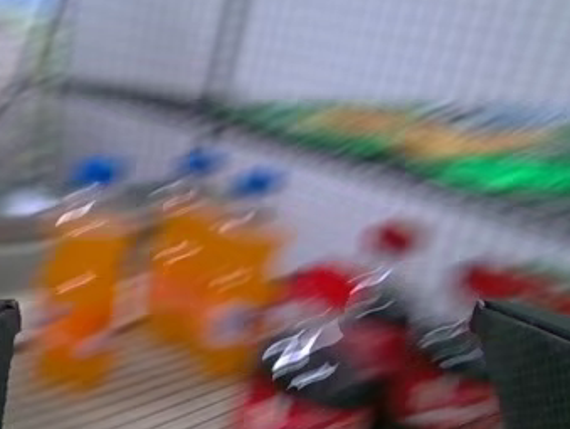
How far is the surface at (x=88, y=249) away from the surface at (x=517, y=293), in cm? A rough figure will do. 28 centimeters.
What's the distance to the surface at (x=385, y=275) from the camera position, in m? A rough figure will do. 0.43 meters.
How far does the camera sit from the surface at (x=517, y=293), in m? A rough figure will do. 0.45 meters.
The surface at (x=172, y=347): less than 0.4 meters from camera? No.
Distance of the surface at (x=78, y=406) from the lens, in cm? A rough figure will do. 42 centimeters.
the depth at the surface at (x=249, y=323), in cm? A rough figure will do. 50 centimeters.
